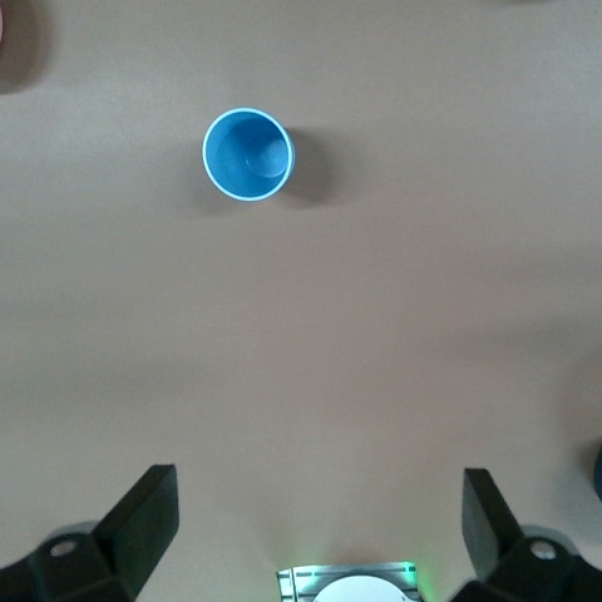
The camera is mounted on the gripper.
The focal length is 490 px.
What is the projected distance from the fingertips to the bright cup at (248,151) along the approach direction? [cm] Number only.
Answer:
38.3
Need the left-right offset of the bright cup at (248,151) wrt the fingertips. [cm]
Answer:
10.2 left
Vertically, in the gripper's view, how far is the bright cup at (248,151) from the jaws' center line? [cm]
Answer:
18.1 up
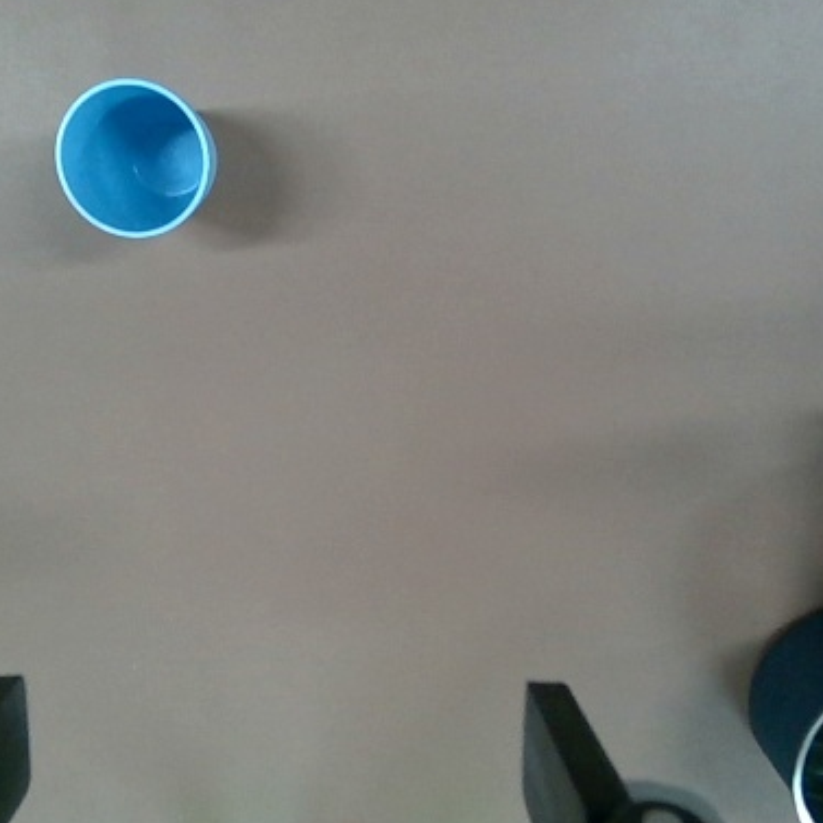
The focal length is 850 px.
What is the projected distance from the fingertips to the bright cup at (138,156) along the approach direction? [cm] Number only.
Answer:
38.8
Need the left-right offset of the bright cup at (138,156) wrt the fingertips. [cm]
Answer:
11.2 left
Vertically, in the gripper's view, how far is the bright cup at (138,156) from the jaws' center line? [cm]
Answer:
16.5 up
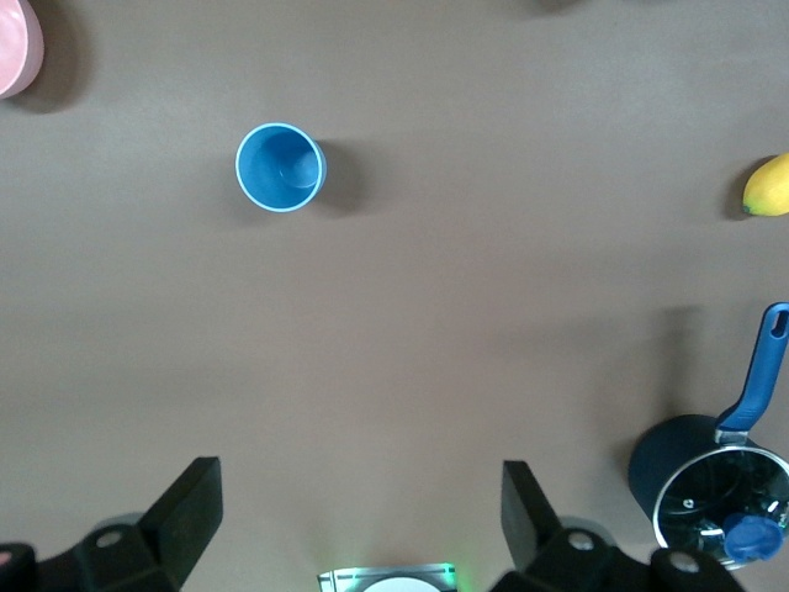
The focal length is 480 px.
What is the projected distance from the fingertips to the bright cup at (280,163) along the approach direction? [cm] Number only.
Answer:
38.6
Need the left-right offset of the bright cup at (280,163) wrt the fingertips. [cm]
Answer:
11.5 left
Vertically, in the gripper's view, how far is the bright cup at (280,163) from the jaws' center line? [cm]
Answer:
16.5 up
